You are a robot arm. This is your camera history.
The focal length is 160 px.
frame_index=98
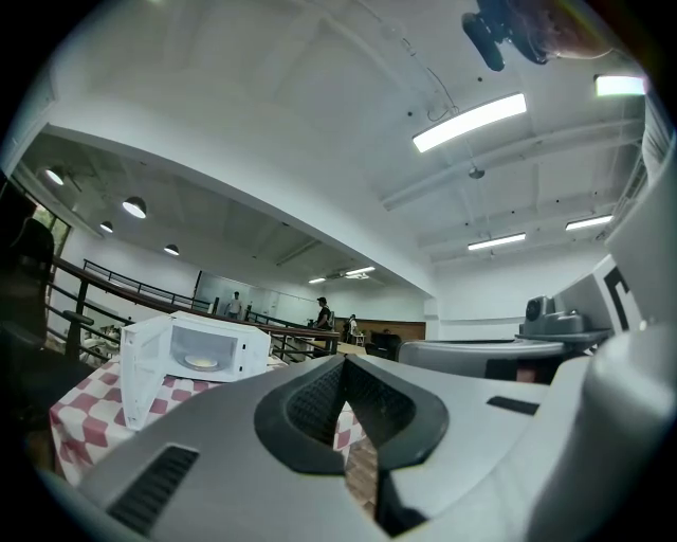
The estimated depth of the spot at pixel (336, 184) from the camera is 2.21 m.
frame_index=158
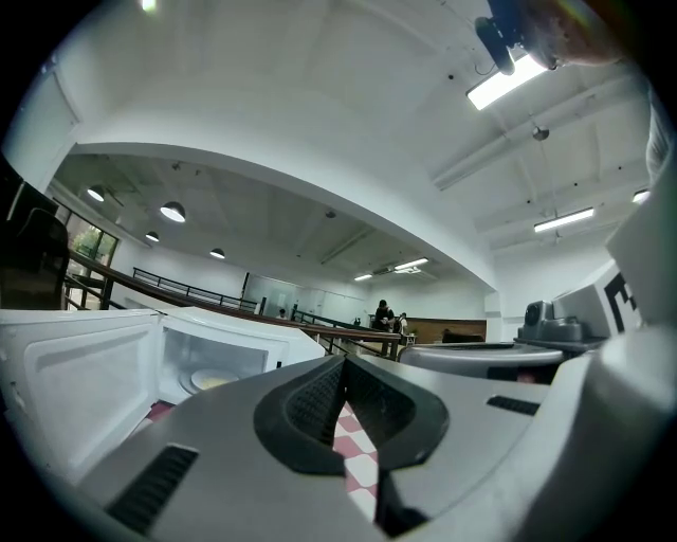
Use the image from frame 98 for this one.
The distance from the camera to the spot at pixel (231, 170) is 1.23 m.
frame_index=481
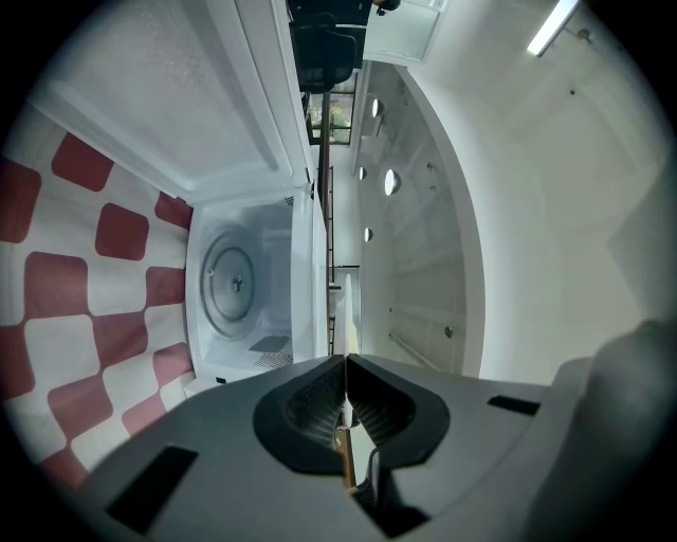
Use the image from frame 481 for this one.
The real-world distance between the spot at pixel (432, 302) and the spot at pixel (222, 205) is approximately 3.93 m.
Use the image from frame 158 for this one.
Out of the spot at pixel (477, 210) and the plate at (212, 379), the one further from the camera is the spot at pixel (477, 210).
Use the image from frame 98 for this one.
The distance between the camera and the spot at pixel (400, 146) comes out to 1.95 m.
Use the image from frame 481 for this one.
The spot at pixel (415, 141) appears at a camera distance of 3.12 m.
